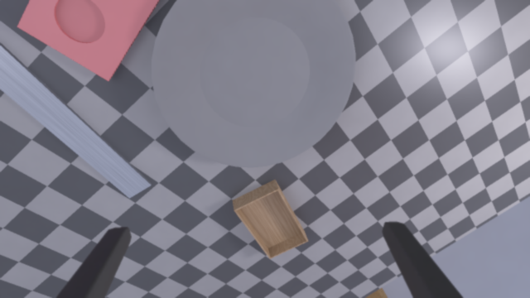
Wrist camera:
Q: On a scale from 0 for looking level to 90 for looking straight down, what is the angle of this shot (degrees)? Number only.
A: 57
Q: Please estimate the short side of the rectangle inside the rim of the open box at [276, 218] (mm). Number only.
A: 63
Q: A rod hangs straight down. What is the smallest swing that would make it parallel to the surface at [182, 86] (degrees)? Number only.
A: 66
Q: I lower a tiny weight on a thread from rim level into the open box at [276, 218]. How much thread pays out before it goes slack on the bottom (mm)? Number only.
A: 19
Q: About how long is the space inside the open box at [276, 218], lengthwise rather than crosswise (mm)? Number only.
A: 118
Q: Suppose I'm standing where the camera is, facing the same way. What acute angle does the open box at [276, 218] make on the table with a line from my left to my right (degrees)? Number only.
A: 66
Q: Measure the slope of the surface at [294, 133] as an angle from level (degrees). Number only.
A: 25
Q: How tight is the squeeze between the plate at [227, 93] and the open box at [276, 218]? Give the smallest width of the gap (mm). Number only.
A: 42
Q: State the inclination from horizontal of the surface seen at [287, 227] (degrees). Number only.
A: 0
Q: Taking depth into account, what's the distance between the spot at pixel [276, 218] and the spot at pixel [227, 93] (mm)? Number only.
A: 211
